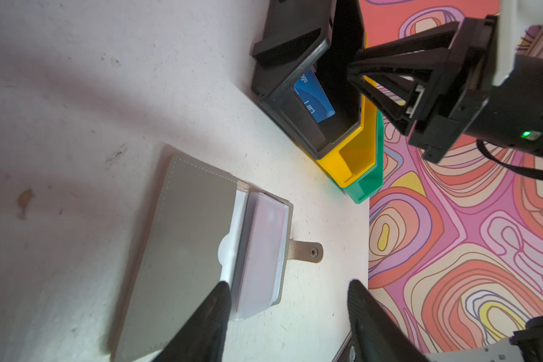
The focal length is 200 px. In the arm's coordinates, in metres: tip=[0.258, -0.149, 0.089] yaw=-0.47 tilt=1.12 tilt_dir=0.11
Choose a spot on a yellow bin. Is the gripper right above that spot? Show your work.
Yellow bin: at (347, 166)
Going straight down, the gripper lands at: (183, 264)
Error right in the picture: about 0.230 m
Error up in the picture: about 0.077 m
Picture right, in the arm's axes = (cos(yaw), sin(yaw)) = (cos(-0.47), sin(-0.47)) = (0.892, -0.453)
Picture up, in the arm's axes = (-sin(yaw), cos(yaw)) = (0.453, 0.892)
Move = error right * picture right + error up * picture up = 0.230 * (0.892, -0.453) + 0.077 * (0.453, 0.892) = (0.240, -0.036) m
Goal = tip + move = (0.258, -0.149) + (0.240, -0.036) = (0.498, -0.185) m
Distance to move = sqrt(0.240^2 + (-0.036)^2) = 0.243 m
Lined up (within 0.02 m)? 0.243 >= 0.02, so no
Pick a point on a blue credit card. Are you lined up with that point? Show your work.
Blue credit card: at (308, 89)
Going straight down, the gripper lands at: (183, 264)
Error right in the picture: about 0.097 m
Error up in the picture: about 0.137 m
Picture right, in the arm's axes = (cos(yaw), sin(yaw)) = (cos(-0.47), sin(-0.47)) = (0.892, -0.453)
Picture up, in the arm's axes = (-sin(yaw), cos(yaw)) = (0.453, 0.892)
Move = error right * picture right + error up * picture up = 0.097 * (0.892, -0.453) + 0.137 * (0.453, 0.892) = (0.149, 0.078) m
Goal = tip + move = (0.258, -0.149) + (0.149, 0.078) = (0.407, -0.071) m
Distance to move = sqrt(0.149^2 + 0.078^2) = 0.168 m
Lined up (within 0.02 m)? 0.168 >= 0.02, so no
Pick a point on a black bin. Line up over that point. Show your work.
Black bin: at (314, 29)
Going straight down, the gripper lands at: (183, 264)
Error right in the picture: about 0.056 m
Error up in the picture: about 0.159 m
Picture right, in the arm's axes = (cos(yaw), sin(yaw)) = (cos(-0.47), sin(-0.47)) = (0.892, -0.453)
Picture up, in the arm's axes = (-sin(yaw), cos(yaw)) = (0.453, 0.892)
Move = error right * picture right + error up * picture up = 0.056 * (0.892, -0.453) + 0.159 * (0.453, 0.892) = (0.122, 0.116) m
Goal = tip + move = (0.258, -0.149) + (0.122, 0.116) = (0.380, -0.033) m
Distance to move = sqrt(0.122^2 + 0.116^2) = 0.168 m
Lined up before the move (within 0.02 m)? 0.168 >= 0.02, so no
